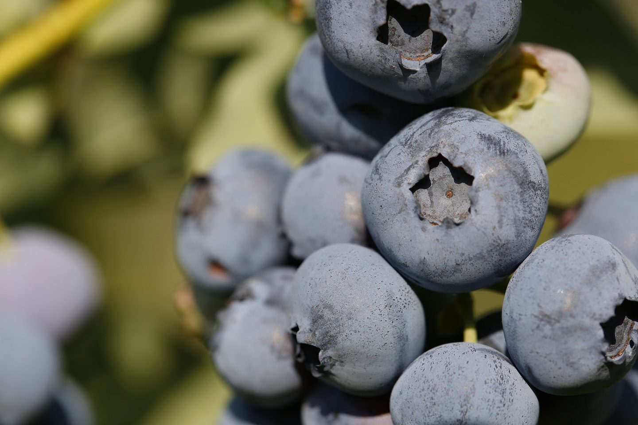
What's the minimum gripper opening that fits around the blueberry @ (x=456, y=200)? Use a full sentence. Measured across, the blueberry @ (x=456, y=200) comes to 0.7 inches.
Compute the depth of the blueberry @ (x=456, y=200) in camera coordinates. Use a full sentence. Relative to the camera, the blueberry @ (x=456, y=200) sits at a depth of 3.6 inches.
